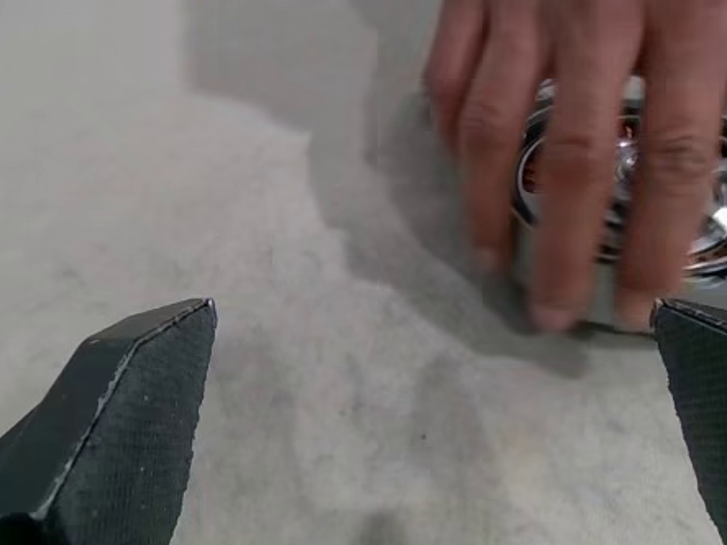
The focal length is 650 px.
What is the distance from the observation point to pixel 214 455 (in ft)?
0.59

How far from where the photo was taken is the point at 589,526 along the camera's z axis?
158mm

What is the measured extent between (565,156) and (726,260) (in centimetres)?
6.1

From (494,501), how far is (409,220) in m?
0.11

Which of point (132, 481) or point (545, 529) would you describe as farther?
point (545, 529)

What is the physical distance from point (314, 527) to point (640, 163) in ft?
0.41

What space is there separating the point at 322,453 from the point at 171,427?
96mm

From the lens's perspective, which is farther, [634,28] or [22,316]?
[22,316]

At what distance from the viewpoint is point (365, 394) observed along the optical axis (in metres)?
0.19

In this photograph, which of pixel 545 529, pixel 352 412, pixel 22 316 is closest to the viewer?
pixel 545 529

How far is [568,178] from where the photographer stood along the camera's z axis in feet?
0.54

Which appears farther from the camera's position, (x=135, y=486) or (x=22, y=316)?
(x=22, y=316)

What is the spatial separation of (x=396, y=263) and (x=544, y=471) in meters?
0.09

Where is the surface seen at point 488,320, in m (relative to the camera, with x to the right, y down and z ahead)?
(0.039, 0.015, 0.204)

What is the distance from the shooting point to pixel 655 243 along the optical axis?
165mm

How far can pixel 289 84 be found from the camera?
0.31 metres

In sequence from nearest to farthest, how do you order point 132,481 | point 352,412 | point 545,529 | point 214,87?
point 132,481 < point 545,529 < point 352,412 < point 214,87

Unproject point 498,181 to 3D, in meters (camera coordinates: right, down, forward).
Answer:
(0.039, -0.027, 0.189)

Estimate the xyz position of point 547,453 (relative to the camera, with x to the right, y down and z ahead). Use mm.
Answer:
(49, 48, 172)

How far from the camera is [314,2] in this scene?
373 mm

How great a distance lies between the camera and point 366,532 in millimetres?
161

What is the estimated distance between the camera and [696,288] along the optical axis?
0.18 meters

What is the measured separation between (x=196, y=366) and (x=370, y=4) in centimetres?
31.7
